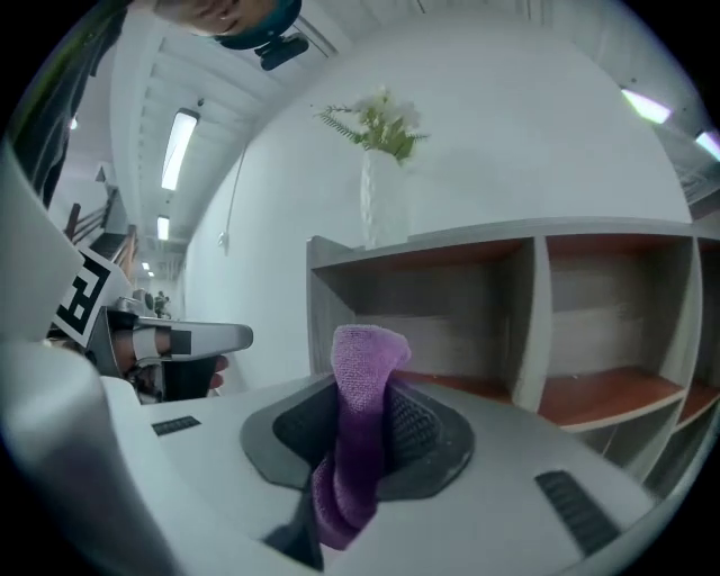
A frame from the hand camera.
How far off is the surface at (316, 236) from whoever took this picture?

about 28.9cm

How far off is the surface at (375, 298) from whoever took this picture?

about 35.7cm

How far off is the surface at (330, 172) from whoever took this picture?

about 45.5cm

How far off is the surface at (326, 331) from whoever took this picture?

about 29.5cm

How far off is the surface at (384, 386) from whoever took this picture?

about 8.1cm

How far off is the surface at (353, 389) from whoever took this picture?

about 7.9cm

